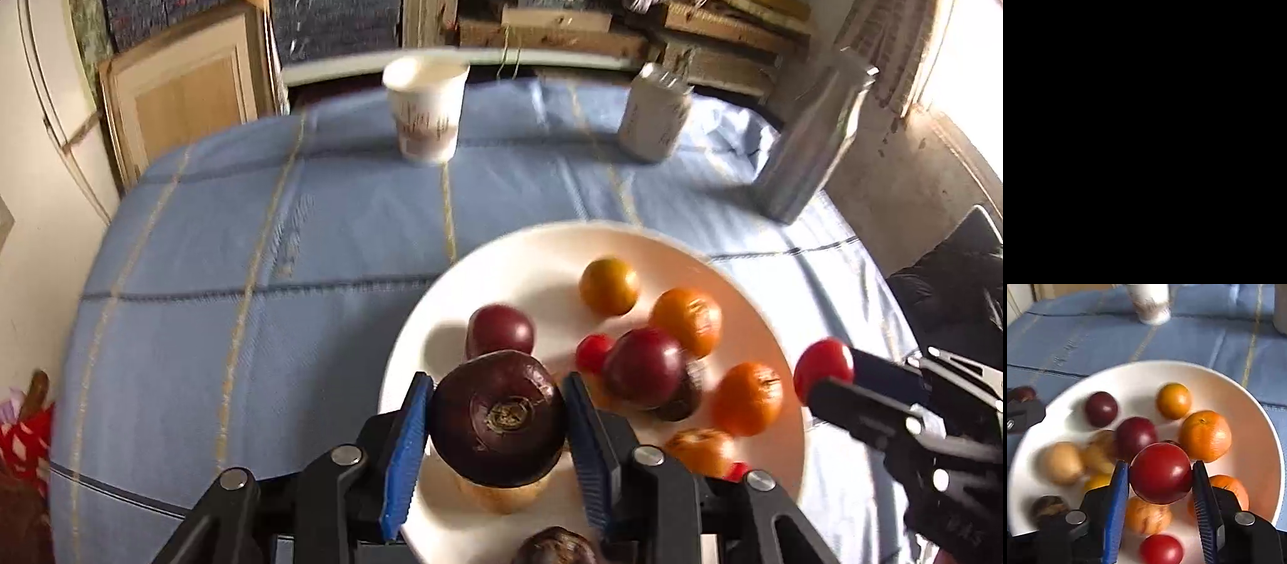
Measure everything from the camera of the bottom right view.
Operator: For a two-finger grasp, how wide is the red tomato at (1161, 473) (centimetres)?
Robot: 2.8 cm
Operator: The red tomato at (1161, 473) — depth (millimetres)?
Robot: 109 mm
